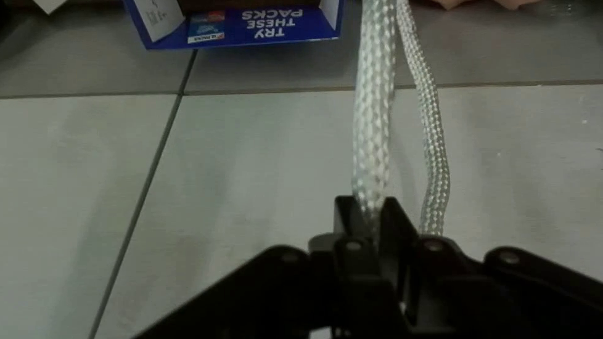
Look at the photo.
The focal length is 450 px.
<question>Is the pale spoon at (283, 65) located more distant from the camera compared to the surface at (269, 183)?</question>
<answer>Not in view</answer>
